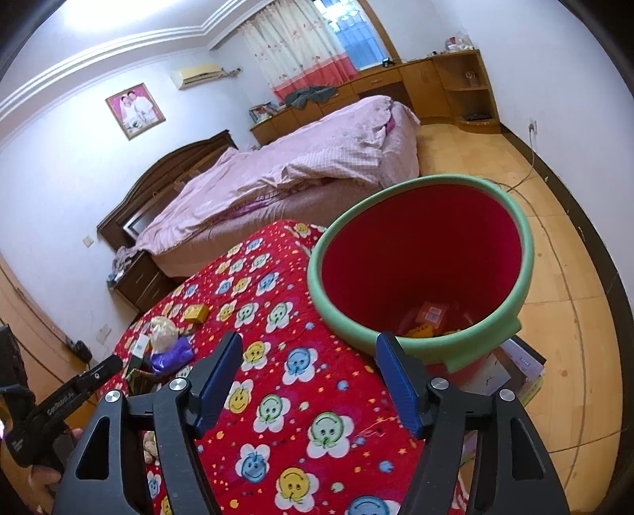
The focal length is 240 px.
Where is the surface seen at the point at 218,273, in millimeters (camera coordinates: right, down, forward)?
(-176, 5, 441)

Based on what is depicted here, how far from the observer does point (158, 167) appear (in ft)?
6.54

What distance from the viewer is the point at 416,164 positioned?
1254 mm

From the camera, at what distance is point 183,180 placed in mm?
2217

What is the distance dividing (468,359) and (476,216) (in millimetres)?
193

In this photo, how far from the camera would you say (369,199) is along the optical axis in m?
0.32

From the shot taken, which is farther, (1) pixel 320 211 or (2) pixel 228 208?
(2) pixel 228 208

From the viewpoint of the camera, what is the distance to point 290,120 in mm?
2868

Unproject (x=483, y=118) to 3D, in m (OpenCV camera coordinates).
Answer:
(1.599, -1.422, 1.522)

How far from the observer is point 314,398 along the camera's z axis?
177mm

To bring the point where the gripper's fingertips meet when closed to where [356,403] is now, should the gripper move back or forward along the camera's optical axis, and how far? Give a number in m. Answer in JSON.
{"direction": "forward", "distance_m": 0.029}

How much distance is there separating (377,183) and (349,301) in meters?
0.51

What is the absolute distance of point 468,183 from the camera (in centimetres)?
24.1

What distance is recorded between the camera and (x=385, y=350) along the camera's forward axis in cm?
9.7

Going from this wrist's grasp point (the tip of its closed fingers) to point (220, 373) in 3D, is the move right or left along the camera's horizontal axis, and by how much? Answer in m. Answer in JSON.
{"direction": "left", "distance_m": 0.036}

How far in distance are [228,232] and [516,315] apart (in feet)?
3.68

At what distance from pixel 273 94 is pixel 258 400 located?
3851 millimetres

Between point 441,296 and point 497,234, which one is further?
point 441,296

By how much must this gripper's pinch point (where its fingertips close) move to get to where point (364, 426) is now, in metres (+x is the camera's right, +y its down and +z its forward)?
(0.035, 0.071, 0.013)

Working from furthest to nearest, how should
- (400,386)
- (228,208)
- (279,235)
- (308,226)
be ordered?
(228,208) → (308,226) → (279,235) → (400,386)

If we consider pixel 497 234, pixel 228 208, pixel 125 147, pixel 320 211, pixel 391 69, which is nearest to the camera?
pixel 497 234

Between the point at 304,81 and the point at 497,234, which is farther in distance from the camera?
the point at 304,81

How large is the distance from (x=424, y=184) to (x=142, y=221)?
235.1 centimetres

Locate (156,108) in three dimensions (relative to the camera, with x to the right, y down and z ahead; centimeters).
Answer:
(-177.6, -185.9, 190.4)

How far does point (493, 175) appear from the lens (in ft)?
3.68

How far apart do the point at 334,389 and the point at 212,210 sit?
123.6cm

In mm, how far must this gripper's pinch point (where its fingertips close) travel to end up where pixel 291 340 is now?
112
